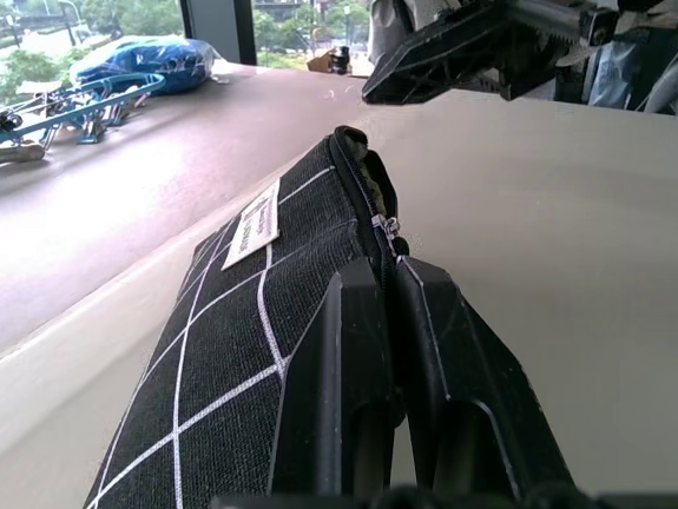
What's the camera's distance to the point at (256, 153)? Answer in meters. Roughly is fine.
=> 0.42
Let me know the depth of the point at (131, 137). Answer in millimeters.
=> 454
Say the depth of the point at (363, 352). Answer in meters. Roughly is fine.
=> 0.07
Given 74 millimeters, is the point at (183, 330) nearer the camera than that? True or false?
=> False.
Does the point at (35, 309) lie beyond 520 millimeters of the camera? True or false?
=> False.
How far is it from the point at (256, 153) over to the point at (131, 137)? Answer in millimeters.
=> 134
